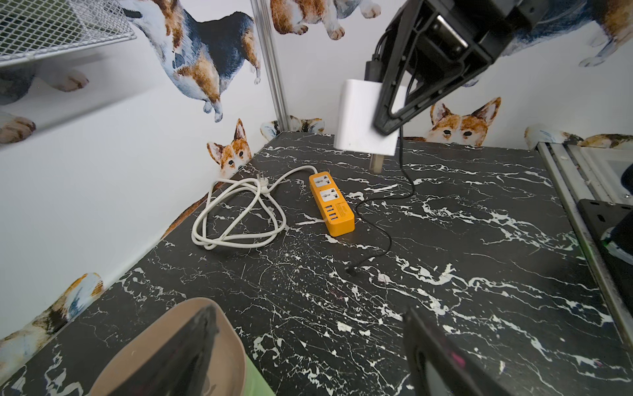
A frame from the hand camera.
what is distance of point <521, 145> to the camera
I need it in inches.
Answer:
~22.0 inches
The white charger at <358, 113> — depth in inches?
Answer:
~6.6 inches
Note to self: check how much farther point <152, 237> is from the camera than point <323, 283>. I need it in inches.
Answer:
~5.7 inches
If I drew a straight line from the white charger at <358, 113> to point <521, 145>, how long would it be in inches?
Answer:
~25.0 inches
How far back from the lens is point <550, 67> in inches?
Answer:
~18.4 inches
